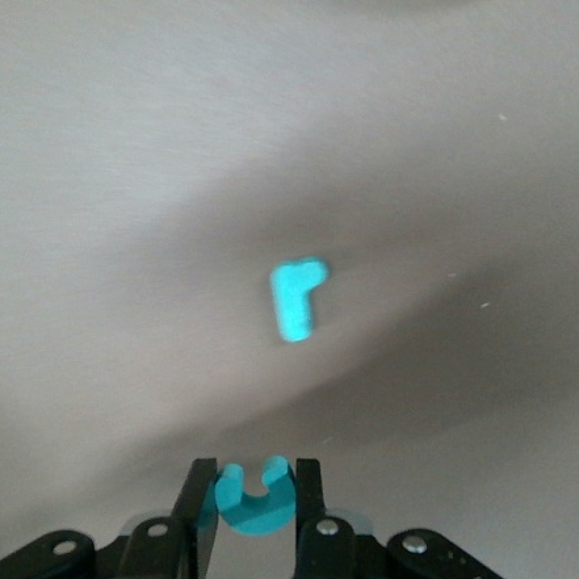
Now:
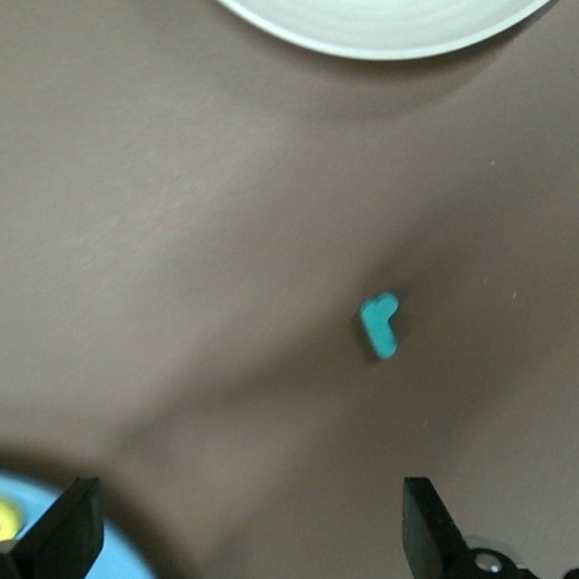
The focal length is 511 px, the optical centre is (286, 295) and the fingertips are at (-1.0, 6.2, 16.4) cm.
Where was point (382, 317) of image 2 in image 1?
[299, 288]
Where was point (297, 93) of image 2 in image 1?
out of view
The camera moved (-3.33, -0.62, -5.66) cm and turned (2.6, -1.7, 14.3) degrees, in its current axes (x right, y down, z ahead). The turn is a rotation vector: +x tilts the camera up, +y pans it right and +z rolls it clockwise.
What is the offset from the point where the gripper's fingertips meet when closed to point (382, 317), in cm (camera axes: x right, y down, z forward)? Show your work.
In image 1: (299, 288)
Lens distortion: small
With the camera's turn undone = (299, 288) rotated by (-2.6, 1.7, -14.3) degrees = (315, 306)
Parallax in x = 315 - 382 = -67 px
Pixels from centre = 315 - 286 = 29 px
Depth = (focal length × move right - pixels from centre × move ahead) / parallax = (511 × (-3.33) - 29 × (-5.66)) / (-67) = (-1701.63 - (-164.14)) / (-67) = -1537.49 / (-67) = 22.9 cm
Right of the camera = (x - centre x) × depth / focal length = (382 - 286) × 22.9 / 511 = 4.3 cm
Down from the camera = (y - centre y) × depth / focal length = (317 - 295) × 22.9 / 511 = 1.0 cm
From the fingertips = (right, down, depth) - fingertips = (4.3, 1.0, 22.9) - (-1.0, 6.2, 16.4) = (5.3, -5.2, 6.5) cm
Is that point where the fingertips would close? no
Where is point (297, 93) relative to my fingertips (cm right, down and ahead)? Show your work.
In image 1: out of view, so can't triangulate
Depth ≈ 21.4 cm
Right of the camera = (x - centre x) × depth / focal length = (297 - 286) × 21.4 / 511 = 0.5 cm
Down from the camera = (y - centre y) × depth / focal length = (93 - 295) × 21.4 / 511 = -8.5 cm
From the fingertips = (right, down, depth) - fingertips = (0.5, -8.5, 21.4) - (-1.0, 6.2, 16.4) = (1.5, -14.7, 5.0) cm
Is that point where the fingertips would close? no
